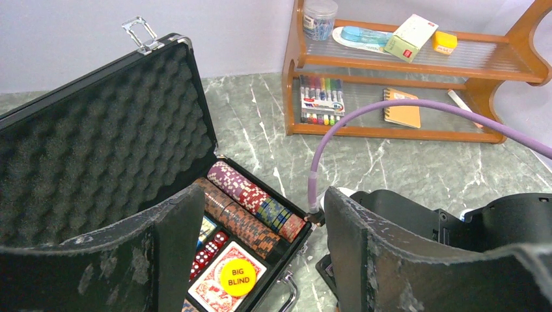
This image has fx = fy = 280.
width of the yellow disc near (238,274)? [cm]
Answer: 4.8 cm or so.
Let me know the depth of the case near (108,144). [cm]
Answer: Roughly 33.3 cm.
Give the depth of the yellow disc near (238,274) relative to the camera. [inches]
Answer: Roughly 15.1 in.
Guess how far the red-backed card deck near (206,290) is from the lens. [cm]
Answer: It's roughly 37.5 cm from the lens.
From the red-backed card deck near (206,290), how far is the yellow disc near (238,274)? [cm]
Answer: That's roughly 4.7 cm.
